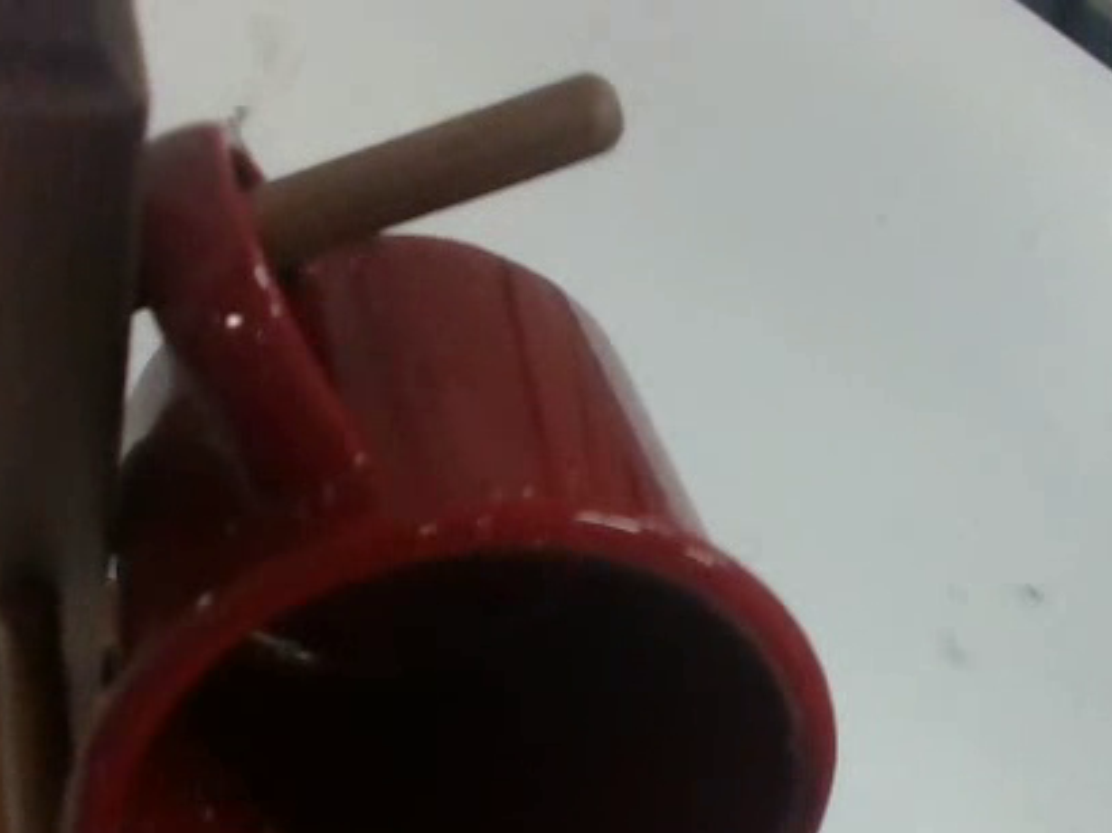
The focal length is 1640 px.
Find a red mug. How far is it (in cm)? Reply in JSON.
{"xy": [451, 674], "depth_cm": 30.4}
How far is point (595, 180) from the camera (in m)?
0.58
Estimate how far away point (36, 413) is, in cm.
20.3
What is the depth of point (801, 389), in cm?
56.8
